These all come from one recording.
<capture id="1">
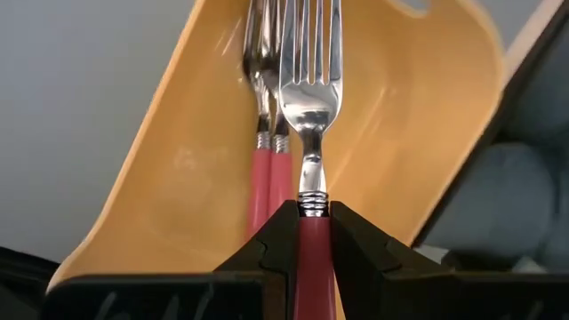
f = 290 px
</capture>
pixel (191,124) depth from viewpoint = 18 cm.
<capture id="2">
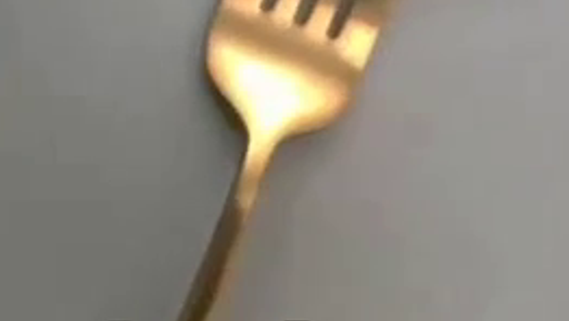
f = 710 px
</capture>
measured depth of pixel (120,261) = 12 cm.
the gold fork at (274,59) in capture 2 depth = 12 cm.
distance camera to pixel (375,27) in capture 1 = 17 cm.
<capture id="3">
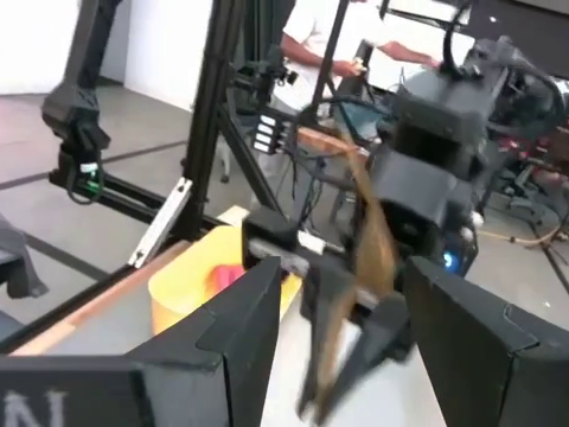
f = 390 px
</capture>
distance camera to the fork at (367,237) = 22 cm.
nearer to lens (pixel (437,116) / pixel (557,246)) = Pixel (437,116).
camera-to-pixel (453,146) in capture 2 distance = 13 cm.
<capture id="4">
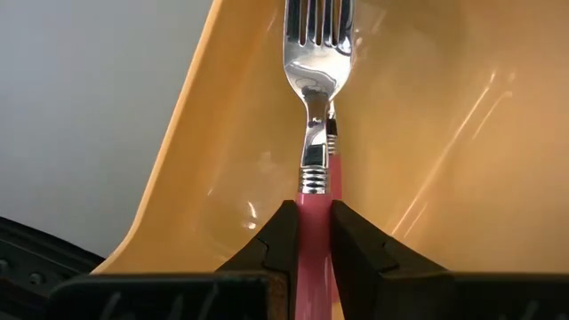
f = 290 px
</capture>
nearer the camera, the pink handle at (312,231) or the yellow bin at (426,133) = The pink handle.
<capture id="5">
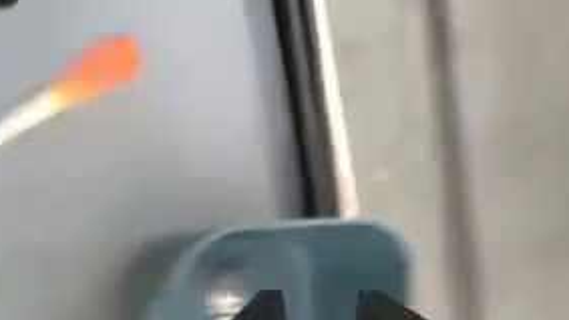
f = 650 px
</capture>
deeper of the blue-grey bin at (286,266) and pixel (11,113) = The blue-grey bin at (286,266).
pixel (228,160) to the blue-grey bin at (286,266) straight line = 8 cm.
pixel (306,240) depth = 39 cm.
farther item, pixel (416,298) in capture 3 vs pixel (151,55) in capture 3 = Pixel (151,55) in capture 3.
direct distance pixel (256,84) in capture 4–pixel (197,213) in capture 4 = 8 cm.
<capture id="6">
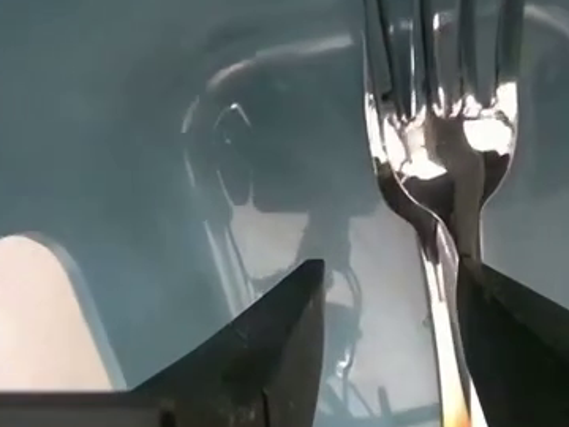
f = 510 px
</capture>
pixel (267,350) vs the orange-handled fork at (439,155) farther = The orange-handled fork at (439,155).
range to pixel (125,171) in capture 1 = 14 cm.
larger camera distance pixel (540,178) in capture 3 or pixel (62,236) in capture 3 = Pixel (540,178) in capture 3.
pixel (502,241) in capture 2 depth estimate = 13 cm.
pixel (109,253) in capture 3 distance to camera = 193 cm.
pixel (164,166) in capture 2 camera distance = 12 cm.
